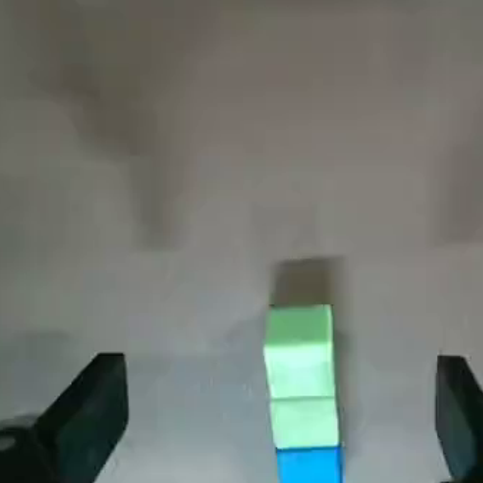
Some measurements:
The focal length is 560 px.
What left/right and up/down correction puts the blue magnetic cube seen at <312, 476> dead ahead of the jaws?
1. right: 0.7 cm; up: 4.5 cm
2. right: 0.7 cm; down: 4.5 cm

2. right: 0.7 cm; down: 4.5 cm

What's the left/right, up/down, in/out move that gets the jaws onto the green magnetic cube seen at <299, 347>?

right: 0.4 cm; up: 0.4 cm; forward: 0.4 cm

tcp to the blue magnetic cube seen at <312, 476> along the approach axis, how far
1. 3.2 cm
2. 1.6 cm

2. 1.6 cm

